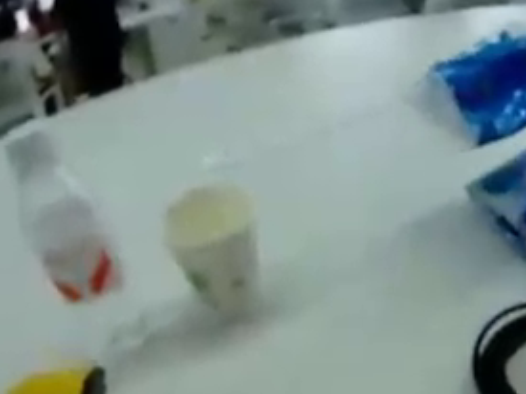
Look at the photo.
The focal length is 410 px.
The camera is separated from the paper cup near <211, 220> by 28 centimeters.
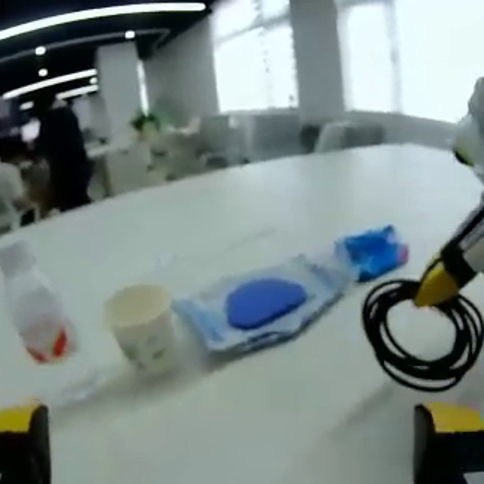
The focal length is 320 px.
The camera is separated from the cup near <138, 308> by 30 centimeters.
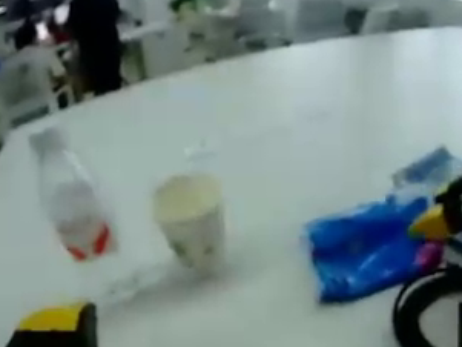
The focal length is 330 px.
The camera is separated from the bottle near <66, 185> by 21 centimeters.
